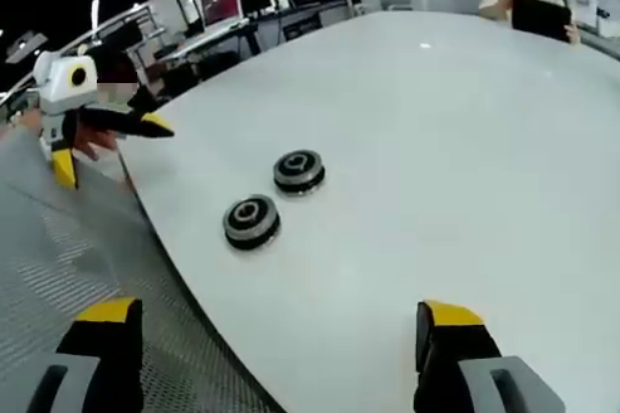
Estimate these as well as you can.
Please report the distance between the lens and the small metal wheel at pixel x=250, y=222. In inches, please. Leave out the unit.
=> 7.3
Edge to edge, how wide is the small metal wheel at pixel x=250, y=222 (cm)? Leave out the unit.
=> 4.0
